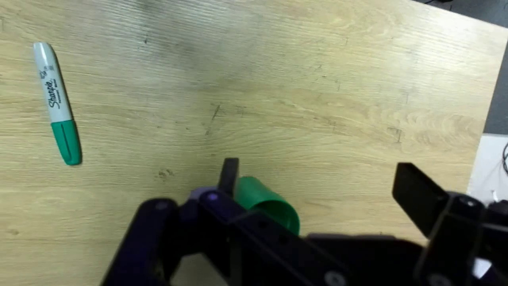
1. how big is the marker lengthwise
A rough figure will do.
0.14 meters
